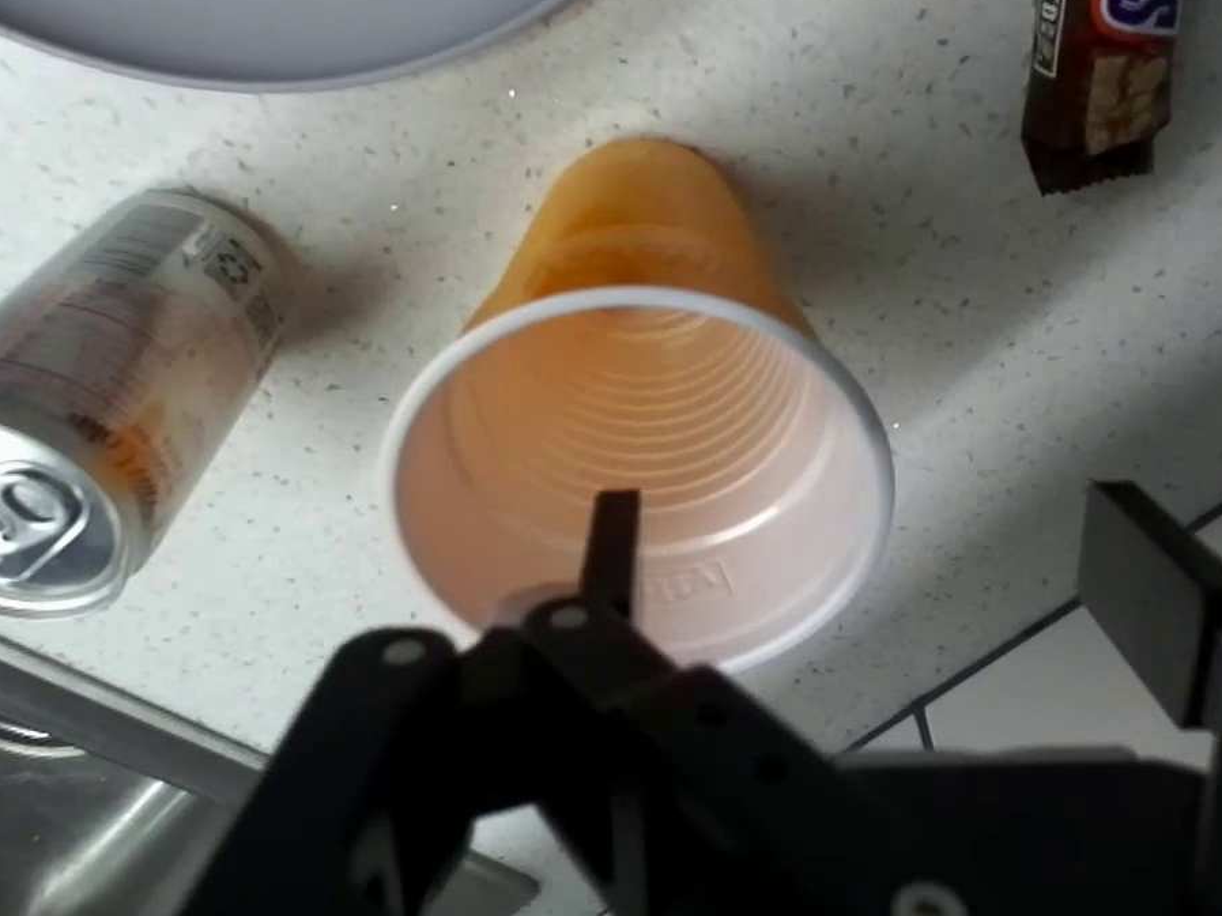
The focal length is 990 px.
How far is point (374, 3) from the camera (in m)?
0.231
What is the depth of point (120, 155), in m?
0.261
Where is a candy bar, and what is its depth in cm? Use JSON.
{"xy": [1100, 71], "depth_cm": 22.8}
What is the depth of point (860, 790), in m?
0.081
